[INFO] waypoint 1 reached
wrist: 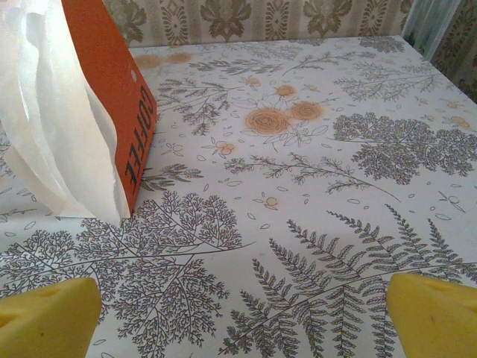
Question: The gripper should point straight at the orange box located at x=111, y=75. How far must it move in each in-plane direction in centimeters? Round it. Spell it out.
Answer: eight centimetres to the left; five centimetres up

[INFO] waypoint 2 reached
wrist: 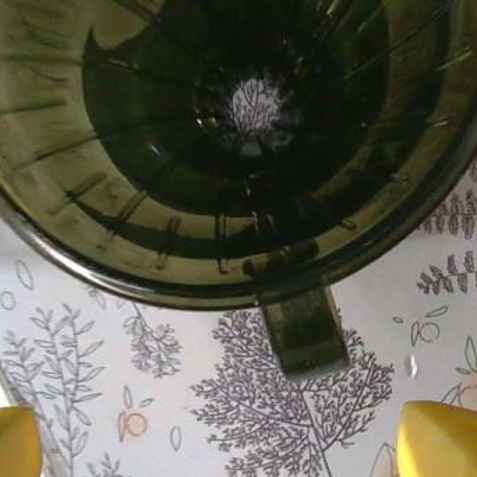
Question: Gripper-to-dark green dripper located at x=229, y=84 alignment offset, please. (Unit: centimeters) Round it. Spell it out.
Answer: one centimetre to the right; four centimetres up

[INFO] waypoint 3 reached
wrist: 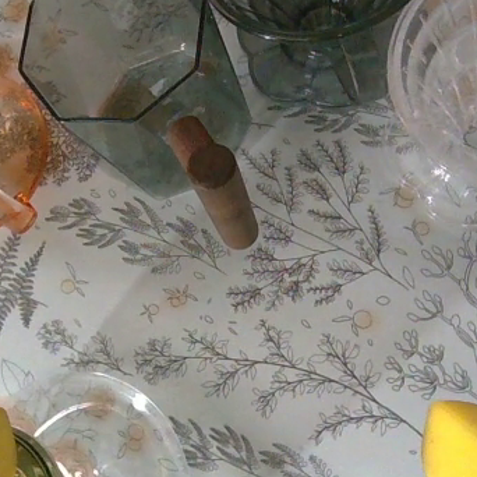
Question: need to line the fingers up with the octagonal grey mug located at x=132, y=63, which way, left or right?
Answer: left

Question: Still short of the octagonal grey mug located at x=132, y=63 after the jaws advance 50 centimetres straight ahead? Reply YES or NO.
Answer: NO

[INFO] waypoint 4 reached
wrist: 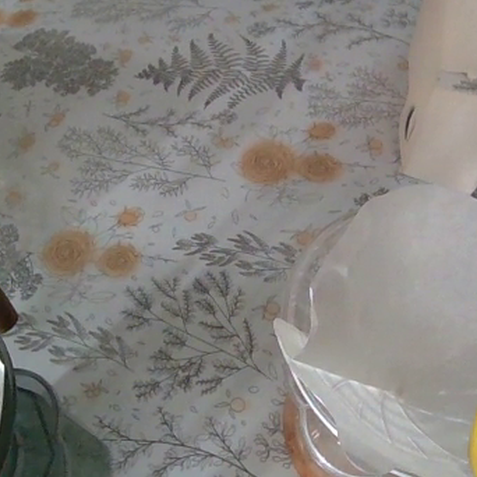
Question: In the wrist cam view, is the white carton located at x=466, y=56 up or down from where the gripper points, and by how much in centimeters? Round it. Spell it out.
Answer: two centimetres up

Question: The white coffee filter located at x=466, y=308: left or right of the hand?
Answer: right

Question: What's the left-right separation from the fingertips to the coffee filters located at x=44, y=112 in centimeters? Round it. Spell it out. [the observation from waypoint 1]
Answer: ten centimetres to the left

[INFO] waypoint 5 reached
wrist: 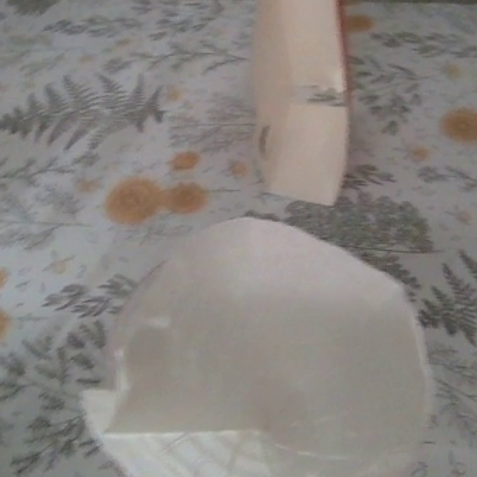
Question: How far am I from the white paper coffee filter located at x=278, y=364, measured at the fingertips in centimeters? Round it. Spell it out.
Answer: thirteen centimetres

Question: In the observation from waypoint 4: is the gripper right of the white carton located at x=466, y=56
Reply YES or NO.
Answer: NO

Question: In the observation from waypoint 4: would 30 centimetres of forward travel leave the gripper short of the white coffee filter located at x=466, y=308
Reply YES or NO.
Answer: NO

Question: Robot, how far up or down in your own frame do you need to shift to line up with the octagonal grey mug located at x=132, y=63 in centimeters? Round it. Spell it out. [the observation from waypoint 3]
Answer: two centimetres up

